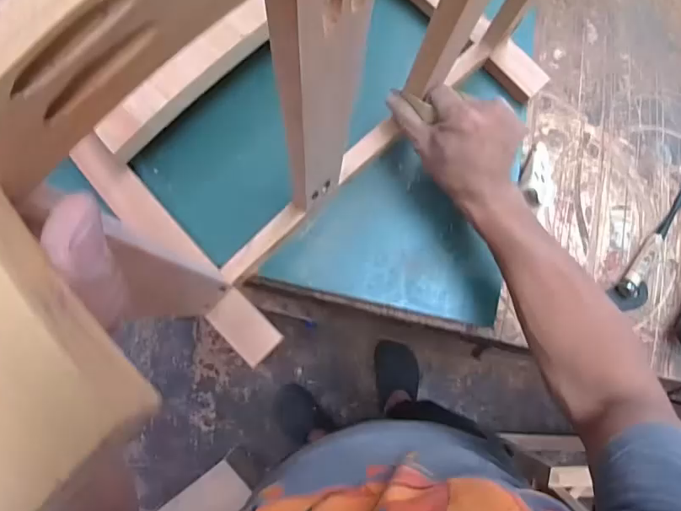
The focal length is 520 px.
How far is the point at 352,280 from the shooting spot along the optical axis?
522 millimetres

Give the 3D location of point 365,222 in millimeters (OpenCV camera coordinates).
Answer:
(26, -34, 531)

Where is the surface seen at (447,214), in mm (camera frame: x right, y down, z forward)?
(111, -43, 535)

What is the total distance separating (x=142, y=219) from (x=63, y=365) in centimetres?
119.3

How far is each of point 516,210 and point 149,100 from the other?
0.341m

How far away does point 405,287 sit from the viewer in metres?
0.523

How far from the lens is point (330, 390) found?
1314mm

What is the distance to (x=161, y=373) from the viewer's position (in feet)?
4.469

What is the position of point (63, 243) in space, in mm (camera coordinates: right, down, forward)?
(-58, -3, 98)

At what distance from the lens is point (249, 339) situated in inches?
19.00

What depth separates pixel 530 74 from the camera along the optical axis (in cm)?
54.0

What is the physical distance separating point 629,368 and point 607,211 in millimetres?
307

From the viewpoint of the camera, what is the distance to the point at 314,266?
522mm

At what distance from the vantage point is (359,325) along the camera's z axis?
52.02 inches

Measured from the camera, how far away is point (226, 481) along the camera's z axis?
1120 mm
